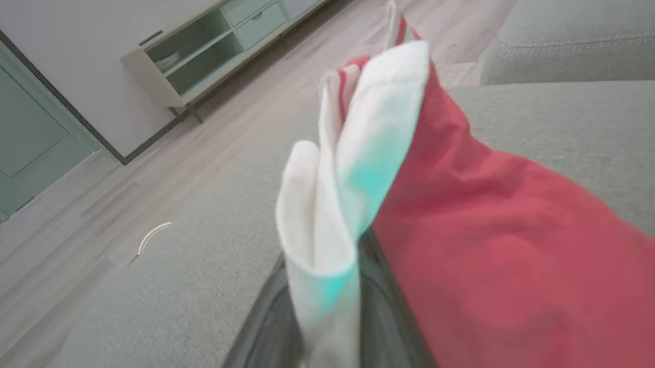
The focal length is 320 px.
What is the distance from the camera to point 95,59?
1.823m

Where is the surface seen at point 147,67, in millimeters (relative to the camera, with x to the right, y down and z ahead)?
(-1001, -649, 1793)

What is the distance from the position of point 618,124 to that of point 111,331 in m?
0.436

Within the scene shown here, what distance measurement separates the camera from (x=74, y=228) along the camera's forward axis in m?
1.646

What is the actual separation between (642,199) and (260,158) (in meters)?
0.353

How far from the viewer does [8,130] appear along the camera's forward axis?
6.600ft

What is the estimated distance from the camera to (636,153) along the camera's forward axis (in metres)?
0.178

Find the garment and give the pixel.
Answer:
[497,246]

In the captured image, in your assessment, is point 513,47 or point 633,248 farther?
point 513,47

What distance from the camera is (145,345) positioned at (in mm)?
250

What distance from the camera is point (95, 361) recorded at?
27.3cm

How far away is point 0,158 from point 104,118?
840mm

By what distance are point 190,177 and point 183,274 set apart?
49.74 inches

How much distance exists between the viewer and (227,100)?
2127 mm

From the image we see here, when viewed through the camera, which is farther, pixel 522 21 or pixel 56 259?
pixel 56 259

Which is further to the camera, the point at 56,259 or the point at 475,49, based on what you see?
the point at 56,259

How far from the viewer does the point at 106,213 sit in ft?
5.212

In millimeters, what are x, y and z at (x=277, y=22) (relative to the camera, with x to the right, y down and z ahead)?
(-339, -1106, 2220)
